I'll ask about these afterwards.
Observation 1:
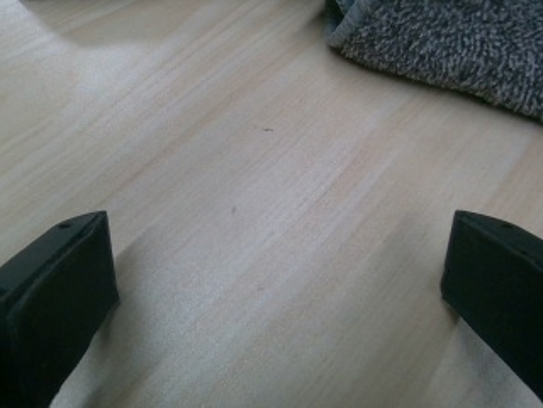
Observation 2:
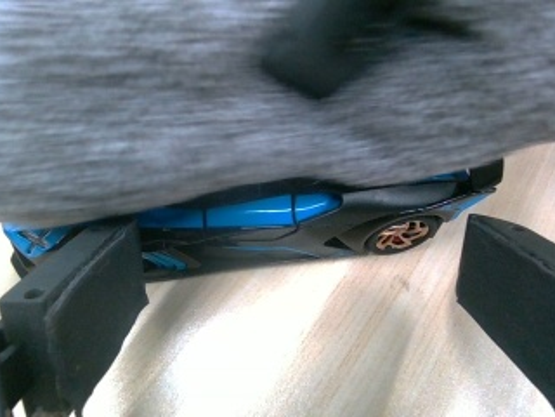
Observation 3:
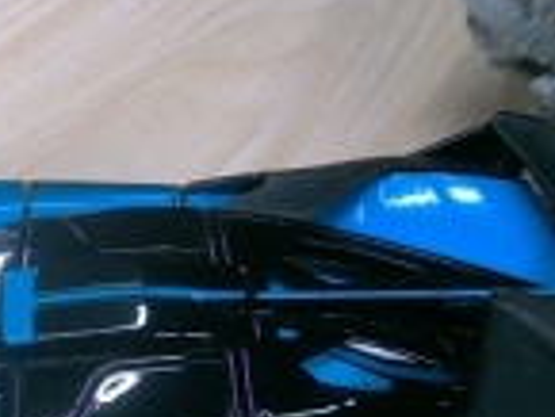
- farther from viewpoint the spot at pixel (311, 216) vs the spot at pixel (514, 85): spot at pixel (514, 85)
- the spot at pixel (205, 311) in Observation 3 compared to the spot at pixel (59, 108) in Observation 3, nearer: spot at pixel (205, 311) in Observation 3
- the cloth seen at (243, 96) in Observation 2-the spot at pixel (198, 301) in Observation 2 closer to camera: cloth seen at (243, 96) in Observation 2
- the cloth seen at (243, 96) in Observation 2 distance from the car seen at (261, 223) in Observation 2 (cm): 3.6
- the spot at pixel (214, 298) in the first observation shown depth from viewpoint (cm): 10.0
